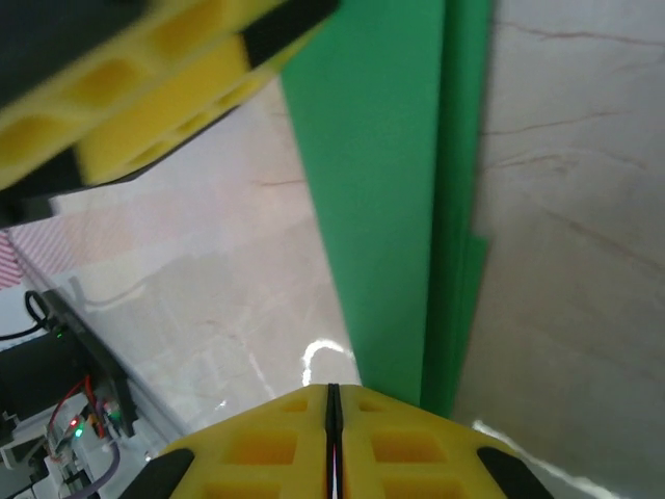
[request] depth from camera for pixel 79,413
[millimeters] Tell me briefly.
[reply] In camera coordinates, pixel 79,413 has a depth of 381 mm.
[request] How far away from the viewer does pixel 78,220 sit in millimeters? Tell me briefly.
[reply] The camera's distance to pixel 78,220 comes out to 265 mm.
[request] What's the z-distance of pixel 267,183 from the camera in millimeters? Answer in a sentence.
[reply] As far as I can tell, pixel 267,183 is 111 mm from the camera.
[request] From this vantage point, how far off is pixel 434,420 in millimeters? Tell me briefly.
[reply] The depth of pixel 434,420 is 70 mm.
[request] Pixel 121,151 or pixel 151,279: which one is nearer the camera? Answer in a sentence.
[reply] Of pixel 151,279 and pixel 121,151, the one nearer the lens is pixel 121,151.
